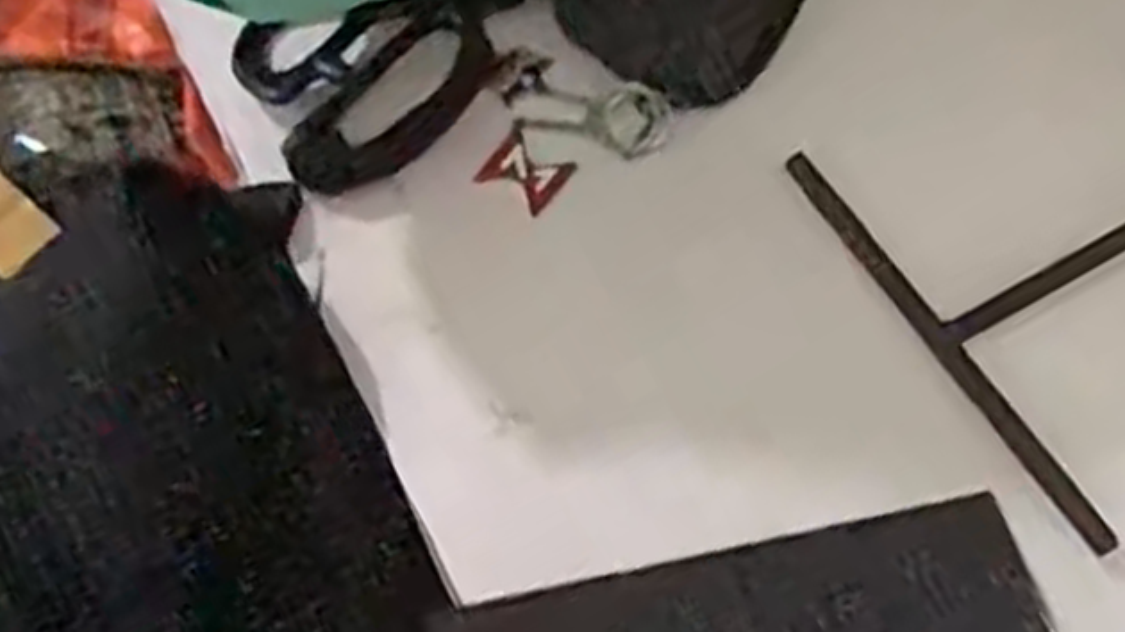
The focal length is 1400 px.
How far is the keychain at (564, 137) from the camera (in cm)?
53.5
